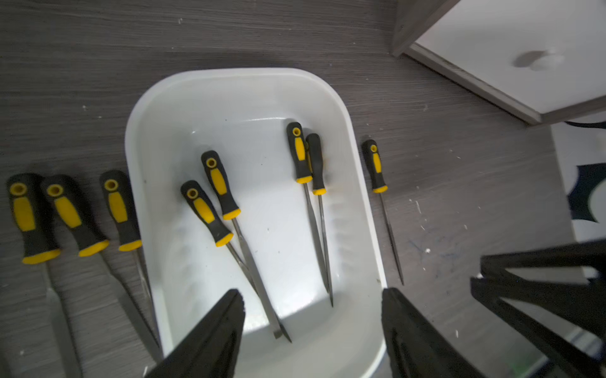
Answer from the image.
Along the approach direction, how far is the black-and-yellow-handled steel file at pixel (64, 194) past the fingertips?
Looks like 73 mm.
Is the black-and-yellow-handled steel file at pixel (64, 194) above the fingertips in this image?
Yes.
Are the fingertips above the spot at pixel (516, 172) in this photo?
No.
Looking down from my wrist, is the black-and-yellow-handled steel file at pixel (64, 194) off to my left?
Yes.
